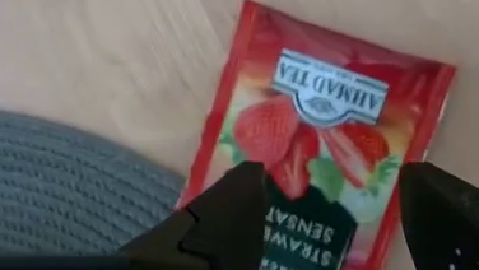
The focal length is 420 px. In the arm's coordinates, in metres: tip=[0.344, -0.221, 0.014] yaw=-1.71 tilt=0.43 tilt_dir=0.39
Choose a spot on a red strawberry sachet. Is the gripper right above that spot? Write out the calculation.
Red strawberry sachet: pixel (329, 103)
Spot straight below the gripper: (336, 167)
Gap right in the image ≈ -0.002 m
Gap up in the image ≈ 0.018 m
Image right, in the arm's axes = (cos(yaw), sin(yaw)) = (cos(-1.71), sin(-1.71)) = (-0.139, -0.990)
Image up, in the arm's axes = (-sin(yaw), cos(yaw)) = (0.990, -0.139)
Move = gap right × image right + gap up × image up = -0.002 × (-0.139, -0.990) + 0.018 × (0.990, -0.139) = (0.018, -0.001) m
Goal = tip + move = (0.344, -0.221) + (0.018, -0.001) = (0.362, -0.222) m
Length of the move = √(0.018² + (-0.001)²) = 0.018 m
Lined up (within 0.02 m)? 0.018 < 0.02, so yes
